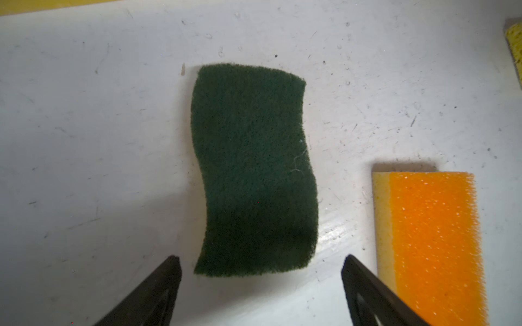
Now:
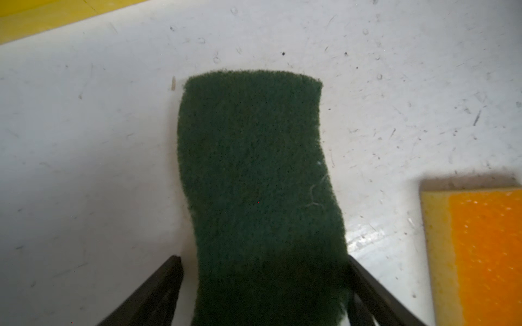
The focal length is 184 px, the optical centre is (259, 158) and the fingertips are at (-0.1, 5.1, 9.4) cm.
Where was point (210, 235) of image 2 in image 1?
[218, 189]
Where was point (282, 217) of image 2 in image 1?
[272, 178]
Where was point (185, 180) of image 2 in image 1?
[198, 147]
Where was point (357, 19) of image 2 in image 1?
[333, 36]
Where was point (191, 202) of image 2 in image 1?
[202, 164]
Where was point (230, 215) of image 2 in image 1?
[234, 174]
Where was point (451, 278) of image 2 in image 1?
[388, 233]
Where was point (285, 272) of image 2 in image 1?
[273, 219]
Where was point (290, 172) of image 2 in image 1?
[280, 146]
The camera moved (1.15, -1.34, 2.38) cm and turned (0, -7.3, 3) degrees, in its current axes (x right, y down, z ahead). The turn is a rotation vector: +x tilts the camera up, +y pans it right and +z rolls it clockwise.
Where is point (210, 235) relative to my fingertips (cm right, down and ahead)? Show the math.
In image 1: (218, 189)
Lens distortion: small
Corrected for the turn = (218, 189) rotated by (0, 7.3, -3) degrees = (244, 190)
Shift in y = 190 - 235 = -45 px
Pixels from centre = 190 - 158 = 32 px
Depth = (focal length · move down - pixels from centre · move ahead) / shift = (184 · (-1.34) - 32 · 2.38) / (-45) = (-246.56 - 76.16) / (-45) = -322.72 / (-45) = 7.2 cm
Right of the camera ≈ -1.9 cm
Down from the camera ≈ 2.8 cm
From the fingertips = (right, down, depth) - fingertips = (-1.9, 2.8, 7.2) - (-0.1, 5.1, 9.4) = (-1.8, -2.3, -2.2) cm
Is that point where the fingertips would close? no
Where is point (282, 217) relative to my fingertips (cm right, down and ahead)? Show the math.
In image 1: (272, 178)
Lens distortion: small
Corrected for the turn = (272, 178) rotated by (0, 7.3, -3) degrees = (297, 177)
Shift in y = 177 - 217 = -40 px
Pixels from centre = 177 - 158 = 19 px
Depth = (focal length · move down - pixels from centre · move ahead) / shift = (184 · (-1.34) - 19 · 2.38) / (-40) = (-246.56 - 45.22) / (-40) = -291.78 / (-40) = 7.3 cm
Right of the camera = (x - centre x) · depth / focal length = (282 - 259) · 7.3 / 184 = 0.9 cm
Down from the camera = (y - centre y) · depth / focal length = (217 - 158) · 7.3 / 184 = 2.3 cm
From the fingertips = (right, down, depth) - fingertips = (0.9, 2.3, 7.3) - (-0.1, 5.1, 9.4) = (1.0, -2.8, -2.1) cm
Is that point where the fingertips would close? no
